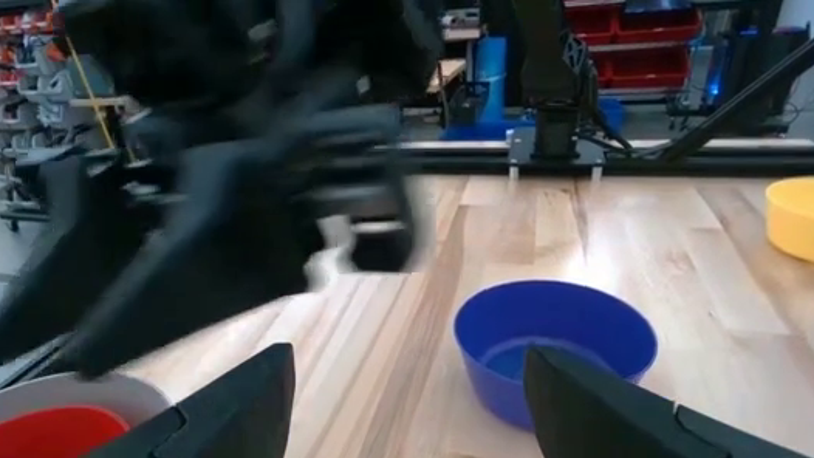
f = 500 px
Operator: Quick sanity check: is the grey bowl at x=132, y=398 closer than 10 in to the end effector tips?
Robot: Yes.
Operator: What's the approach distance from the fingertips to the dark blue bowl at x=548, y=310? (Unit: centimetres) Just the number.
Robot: 23.5
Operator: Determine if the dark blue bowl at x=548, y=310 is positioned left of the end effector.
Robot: No.
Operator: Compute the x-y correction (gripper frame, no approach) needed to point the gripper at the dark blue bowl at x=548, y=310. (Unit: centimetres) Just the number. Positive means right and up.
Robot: (12.0, -8.6)
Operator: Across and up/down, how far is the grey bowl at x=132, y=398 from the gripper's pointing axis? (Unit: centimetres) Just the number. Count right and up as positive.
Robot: (-13.9, -9.8)
